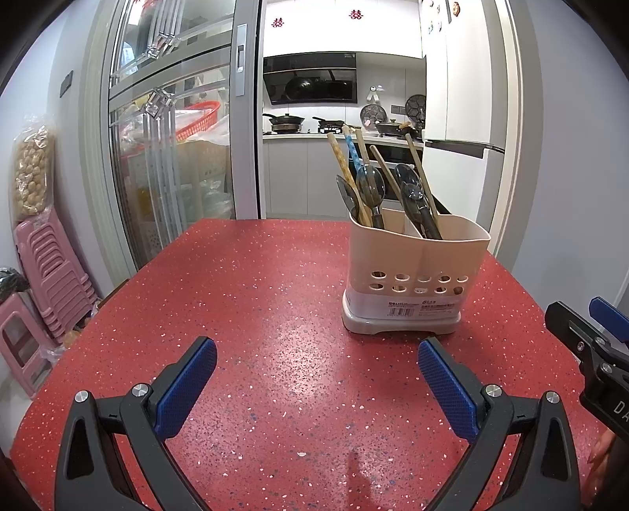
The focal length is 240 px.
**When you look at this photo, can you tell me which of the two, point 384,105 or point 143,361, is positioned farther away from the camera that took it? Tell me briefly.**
Point 384,105 lies farther out.

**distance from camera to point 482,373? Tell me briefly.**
It's roughly 21.0 centimeters from the lens.

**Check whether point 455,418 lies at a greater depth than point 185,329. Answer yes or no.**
no

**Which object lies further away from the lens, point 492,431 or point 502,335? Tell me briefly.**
Point 502,335 is further away.

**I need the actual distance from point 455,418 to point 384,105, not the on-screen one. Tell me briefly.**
251.3 centimeters

